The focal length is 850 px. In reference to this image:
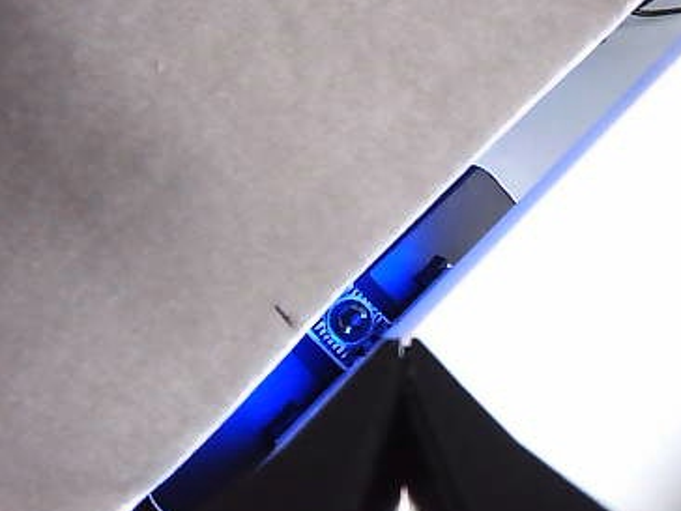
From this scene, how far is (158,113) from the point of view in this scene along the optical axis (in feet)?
0.92

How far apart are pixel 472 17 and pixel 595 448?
0.17 m

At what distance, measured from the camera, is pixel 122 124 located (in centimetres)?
27.7

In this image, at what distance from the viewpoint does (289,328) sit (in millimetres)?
288

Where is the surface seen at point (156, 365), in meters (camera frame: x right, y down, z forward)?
(-0.058, 0.034, 0.275)

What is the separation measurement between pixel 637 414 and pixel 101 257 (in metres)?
0.20

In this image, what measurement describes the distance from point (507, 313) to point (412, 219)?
50 mm

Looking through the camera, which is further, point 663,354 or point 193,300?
point 663,354

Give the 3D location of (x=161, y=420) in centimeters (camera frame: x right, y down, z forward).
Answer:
(-5.5, 5.1, 27.5)

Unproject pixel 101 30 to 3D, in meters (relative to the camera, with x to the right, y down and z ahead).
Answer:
(-0.077, -0.073, 0.277)

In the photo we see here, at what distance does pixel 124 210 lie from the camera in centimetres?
27.6

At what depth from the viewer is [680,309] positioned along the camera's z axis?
330 millimetres

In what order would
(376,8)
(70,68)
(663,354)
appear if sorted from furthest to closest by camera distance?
(663,354)
(376,8)
(70,68)

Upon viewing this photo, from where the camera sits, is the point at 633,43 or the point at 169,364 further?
the point at 633,43

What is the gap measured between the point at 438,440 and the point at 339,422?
0.042ft

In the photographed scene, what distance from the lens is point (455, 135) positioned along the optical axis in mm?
309

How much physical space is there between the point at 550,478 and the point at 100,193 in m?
0.21

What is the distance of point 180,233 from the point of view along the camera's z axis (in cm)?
28.0

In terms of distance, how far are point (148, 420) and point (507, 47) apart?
185 millimetres

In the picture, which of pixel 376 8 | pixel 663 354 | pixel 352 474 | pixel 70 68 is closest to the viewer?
pixel 352 474

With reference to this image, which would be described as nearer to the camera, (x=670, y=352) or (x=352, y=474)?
(x=352, y=474)

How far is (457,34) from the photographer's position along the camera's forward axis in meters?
0.31

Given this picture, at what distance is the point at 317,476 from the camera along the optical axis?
0.09 m
